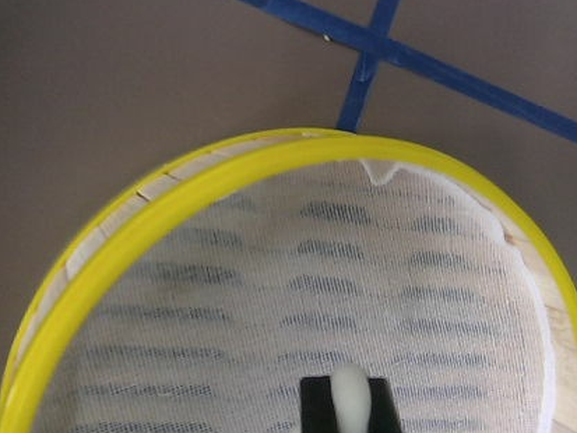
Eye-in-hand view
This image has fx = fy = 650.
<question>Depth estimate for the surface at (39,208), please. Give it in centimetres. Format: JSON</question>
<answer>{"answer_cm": 24.2}</answer>
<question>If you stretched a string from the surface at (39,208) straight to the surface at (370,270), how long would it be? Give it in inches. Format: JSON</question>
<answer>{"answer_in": 5.1}</answer>
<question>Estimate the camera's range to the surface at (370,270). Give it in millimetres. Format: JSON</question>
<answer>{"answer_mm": 259}</answer>
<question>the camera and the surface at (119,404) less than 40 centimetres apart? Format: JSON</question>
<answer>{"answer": true}</answer>
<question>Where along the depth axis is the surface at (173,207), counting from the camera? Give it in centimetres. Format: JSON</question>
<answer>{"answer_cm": 19.1}</answer>
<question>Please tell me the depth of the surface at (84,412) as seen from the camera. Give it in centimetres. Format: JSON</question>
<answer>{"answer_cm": 22.4}</answer>
